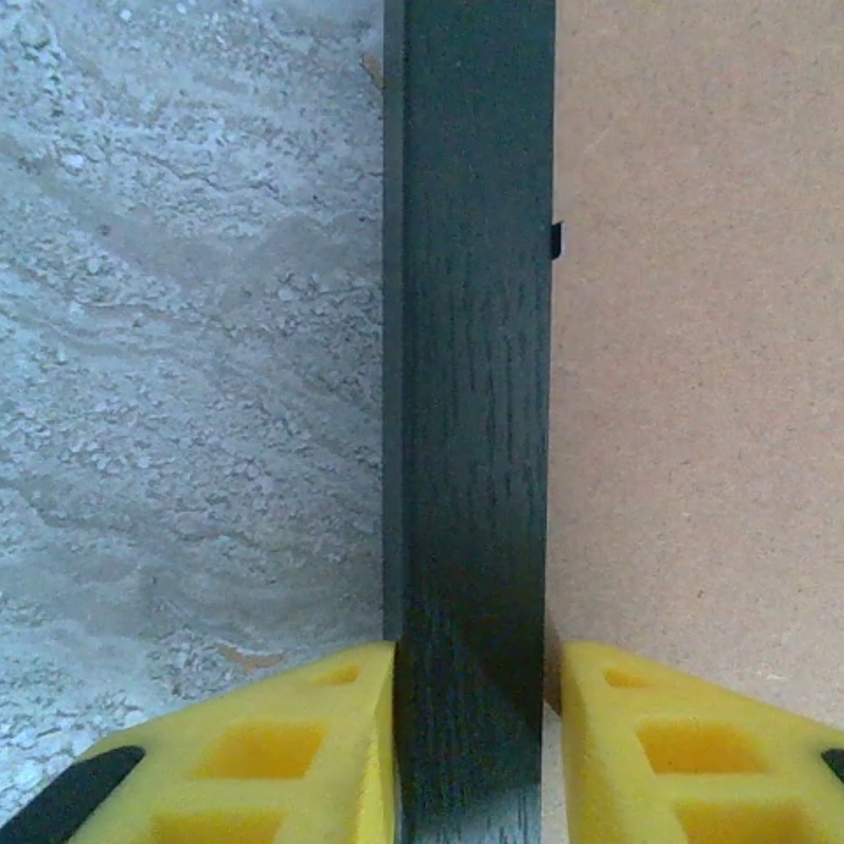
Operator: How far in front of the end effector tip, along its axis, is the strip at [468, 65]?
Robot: 2.9 centimetres
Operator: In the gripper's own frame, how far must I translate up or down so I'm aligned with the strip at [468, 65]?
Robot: Up by 7.5 centimetres
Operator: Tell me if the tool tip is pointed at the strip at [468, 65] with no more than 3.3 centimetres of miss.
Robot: No
